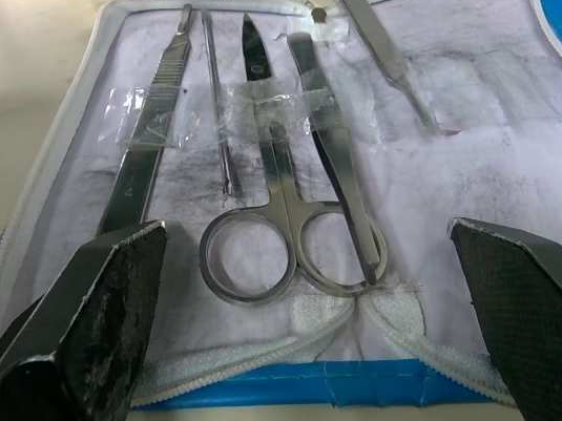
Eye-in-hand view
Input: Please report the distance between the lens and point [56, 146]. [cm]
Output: 11.6 centimeters.
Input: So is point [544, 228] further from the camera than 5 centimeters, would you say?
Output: Yes.
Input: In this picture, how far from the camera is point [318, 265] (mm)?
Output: 96 millimeters.
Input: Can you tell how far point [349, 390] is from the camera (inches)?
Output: 3.2 inches.
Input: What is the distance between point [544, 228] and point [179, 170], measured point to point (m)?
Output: 0.096 meters.
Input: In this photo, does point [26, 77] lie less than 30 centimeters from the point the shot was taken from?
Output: Yes.
